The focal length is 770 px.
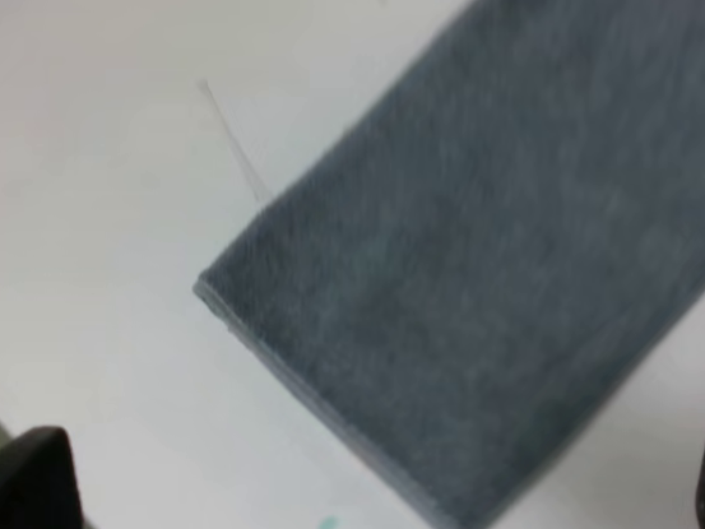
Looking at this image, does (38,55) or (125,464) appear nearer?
(125,464)

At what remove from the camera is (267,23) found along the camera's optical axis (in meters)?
0.446

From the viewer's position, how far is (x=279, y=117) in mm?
423

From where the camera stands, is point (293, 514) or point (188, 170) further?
point (188, 170)

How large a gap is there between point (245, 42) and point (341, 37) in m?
0.055

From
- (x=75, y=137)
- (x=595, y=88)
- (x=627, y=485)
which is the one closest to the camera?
(x=627, y=485)

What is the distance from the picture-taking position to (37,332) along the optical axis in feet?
1.296

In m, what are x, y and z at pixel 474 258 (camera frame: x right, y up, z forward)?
(0.058, 0.003, 0.365)

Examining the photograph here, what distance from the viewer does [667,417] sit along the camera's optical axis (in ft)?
1.146

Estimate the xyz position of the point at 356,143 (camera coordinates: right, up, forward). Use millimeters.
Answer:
(2, 61, 390)

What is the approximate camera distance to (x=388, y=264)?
1.210 ft

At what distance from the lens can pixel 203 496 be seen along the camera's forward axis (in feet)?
1.173

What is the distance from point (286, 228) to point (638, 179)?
0.168 m

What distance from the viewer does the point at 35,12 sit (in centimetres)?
46.7

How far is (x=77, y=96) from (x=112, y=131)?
0.110 ft

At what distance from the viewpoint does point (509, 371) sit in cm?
34.4

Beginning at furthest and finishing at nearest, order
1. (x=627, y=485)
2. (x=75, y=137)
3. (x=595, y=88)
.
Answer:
1. (x=75, y=137)
2. (x=595, y=88)
3. (x=627, y=485)

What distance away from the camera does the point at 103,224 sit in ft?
1.354

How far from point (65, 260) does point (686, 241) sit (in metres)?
0.306

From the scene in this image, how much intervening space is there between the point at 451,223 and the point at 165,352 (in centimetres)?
15.5

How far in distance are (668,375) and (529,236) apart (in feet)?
0.290

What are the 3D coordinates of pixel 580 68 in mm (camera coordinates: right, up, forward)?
(114, 98, 391)

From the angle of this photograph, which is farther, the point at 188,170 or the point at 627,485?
the point at 188,170
